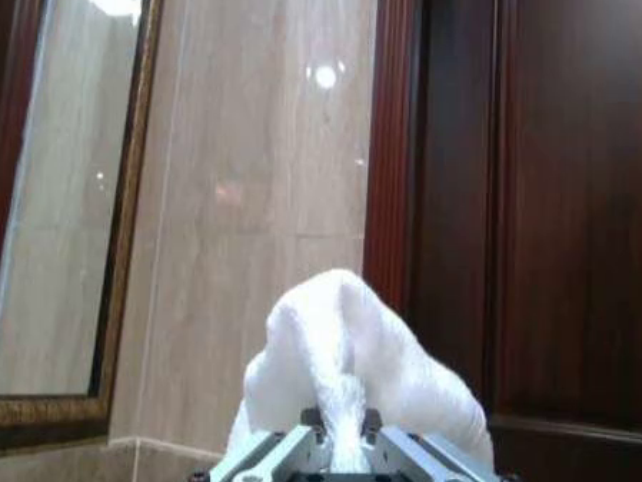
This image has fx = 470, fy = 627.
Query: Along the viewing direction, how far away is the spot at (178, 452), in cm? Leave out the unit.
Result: 76.1
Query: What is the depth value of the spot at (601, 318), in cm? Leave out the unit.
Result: 73.7
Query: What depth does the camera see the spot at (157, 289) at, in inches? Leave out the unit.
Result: 33.1
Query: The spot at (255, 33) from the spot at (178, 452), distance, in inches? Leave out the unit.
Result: 23.1
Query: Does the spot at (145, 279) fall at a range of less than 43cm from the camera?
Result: No.
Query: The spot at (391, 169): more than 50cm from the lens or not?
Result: Yes.
